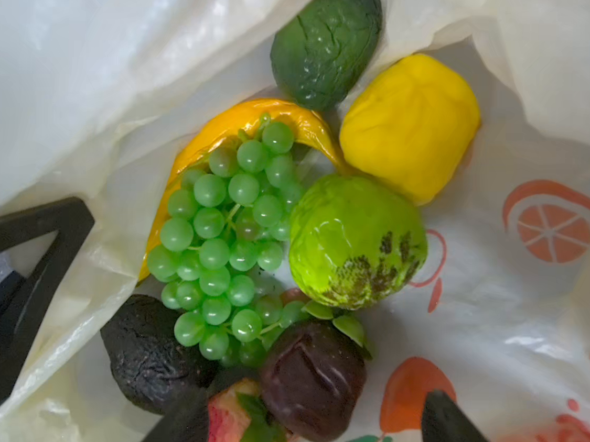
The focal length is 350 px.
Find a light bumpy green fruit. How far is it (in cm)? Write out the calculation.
Location: (352, 238)
Opposite edges: (312, 298), (392, 190)
Size in the image = √((392 - 312)² + (298 - 190)²) = 134 px
Physical size ≈ 6.4 cm
Distance from the camera = focal length · physical size / size in the image = 350 · 6.4 / 134 = 16.7 cm
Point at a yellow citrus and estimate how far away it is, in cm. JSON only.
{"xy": [411, 123], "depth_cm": 17.5}
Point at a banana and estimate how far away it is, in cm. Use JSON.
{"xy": [216, 129], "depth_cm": 22.0}
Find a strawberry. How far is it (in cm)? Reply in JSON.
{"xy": [237, 422], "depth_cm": 18.7}
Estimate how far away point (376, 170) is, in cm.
18.0
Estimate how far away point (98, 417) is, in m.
0.206
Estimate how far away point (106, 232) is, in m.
0.189
